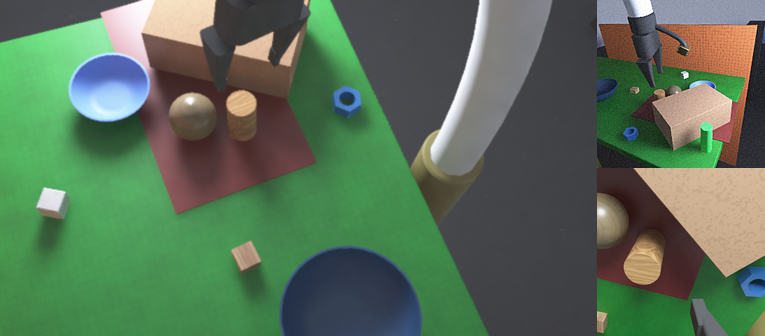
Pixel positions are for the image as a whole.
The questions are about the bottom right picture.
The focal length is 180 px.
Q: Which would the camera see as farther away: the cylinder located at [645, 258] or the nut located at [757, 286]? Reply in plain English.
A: Seen from the camera, of the cylinder located at [645, 258] and the nut located at [757, 286] the further one is the nut.
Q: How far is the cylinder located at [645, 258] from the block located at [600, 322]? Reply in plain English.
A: The actual distance between the cylinder located at [645, 258] and the block located at [600, 322] is close to 20.6 centimetres.
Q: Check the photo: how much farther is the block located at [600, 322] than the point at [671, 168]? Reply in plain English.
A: Relative to the camera, the block located at [600, 322] is deeper than the point at [671, 168] by 17.2 centimetres.
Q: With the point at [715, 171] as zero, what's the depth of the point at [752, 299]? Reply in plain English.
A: Compared with the point at [715, 171], the point at [752, 299] is farther from the lens by 16.9 centimetres.
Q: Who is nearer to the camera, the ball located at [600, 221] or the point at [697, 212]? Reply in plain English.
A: Comparing the ball located at [600, 221] and the point at [697, 212], the smaller distance from the camera belongs to the point at [697, 212].
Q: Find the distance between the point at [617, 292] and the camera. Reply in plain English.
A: The point at [617, 292] has a depth from the camera of 29.7 centimetres.
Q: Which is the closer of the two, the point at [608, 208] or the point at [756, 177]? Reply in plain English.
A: When the point at [608, 208] and the point at [756, 177] are compared by distance to the camera, the closer is the point at [756, 177].
